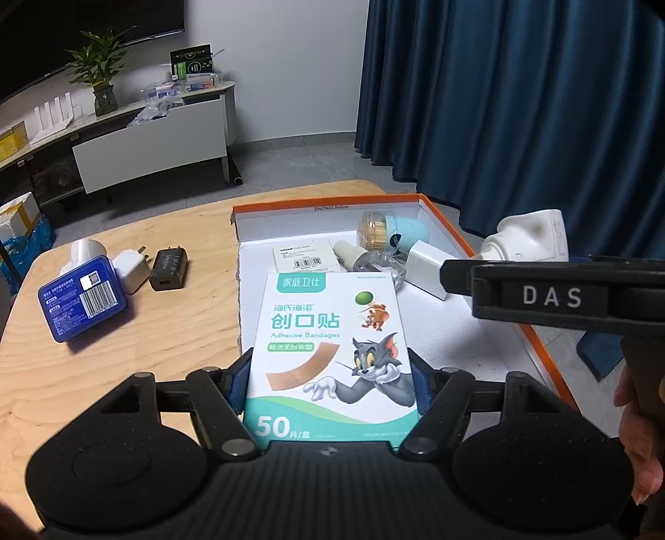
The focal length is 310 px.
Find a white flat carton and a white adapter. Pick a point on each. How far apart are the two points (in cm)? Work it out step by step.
White flat carton: pixel (299, 254), depth ~ 29.2 cm
White adapter: pixel (428, 265), depth ~ 28.2 cm
Gap across the image ~ 12.1 cm
Depth gap = 29.2 - 28.2 = 1.0 cm
Distance = sqrt(gap across the image**2 + depth gap**2) = sqrt(12.1**2 + 1.0**2) = 12.1 cm
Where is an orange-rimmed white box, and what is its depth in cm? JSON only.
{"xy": [334, 202], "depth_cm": 33.7}
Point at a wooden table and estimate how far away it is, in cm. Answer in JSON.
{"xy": [166, 332], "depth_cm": 25.2}
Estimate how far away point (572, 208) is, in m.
0.707
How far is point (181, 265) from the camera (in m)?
0.297
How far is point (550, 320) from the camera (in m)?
0.078
